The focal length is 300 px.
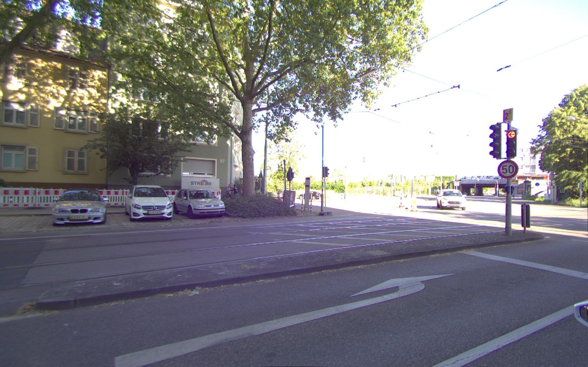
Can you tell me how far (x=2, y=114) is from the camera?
66.9 ft

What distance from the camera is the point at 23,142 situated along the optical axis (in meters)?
20.8

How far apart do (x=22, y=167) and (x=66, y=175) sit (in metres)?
2.49

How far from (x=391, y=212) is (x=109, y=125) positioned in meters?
18.6

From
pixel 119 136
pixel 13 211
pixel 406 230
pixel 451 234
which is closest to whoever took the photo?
pixel 451 234

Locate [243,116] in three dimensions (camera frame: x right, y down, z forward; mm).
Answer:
(-3291, -4169, 18825)

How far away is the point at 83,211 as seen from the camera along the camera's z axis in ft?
38.0

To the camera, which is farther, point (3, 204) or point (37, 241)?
point (3, 204)

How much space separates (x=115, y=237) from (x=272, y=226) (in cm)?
479

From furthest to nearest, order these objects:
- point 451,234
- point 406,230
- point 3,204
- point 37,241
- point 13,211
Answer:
point 3,204 > point 13,211 > point 406,230 > point 451,234 > point 37,241

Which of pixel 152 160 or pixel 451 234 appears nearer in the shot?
pixel 451 234

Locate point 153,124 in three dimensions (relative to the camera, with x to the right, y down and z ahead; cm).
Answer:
(-1022, -427, 2164)

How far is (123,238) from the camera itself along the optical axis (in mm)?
7781

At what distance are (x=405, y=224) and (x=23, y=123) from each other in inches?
999

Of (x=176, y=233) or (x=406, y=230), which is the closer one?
(x=176, y=233)

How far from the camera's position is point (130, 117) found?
24.4 metres

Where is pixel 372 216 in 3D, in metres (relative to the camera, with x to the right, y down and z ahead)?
(3.75, 1.48, 14.76)

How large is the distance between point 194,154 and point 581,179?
48.7 m

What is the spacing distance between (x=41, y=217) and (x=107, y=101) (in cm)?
1348

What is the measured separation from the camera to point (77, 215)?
11600mm

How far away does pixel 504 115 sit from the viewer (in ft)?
32.1

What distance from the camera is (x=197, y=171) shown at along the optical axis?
27466 mm

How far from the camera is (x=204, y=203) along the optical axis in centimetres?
1480
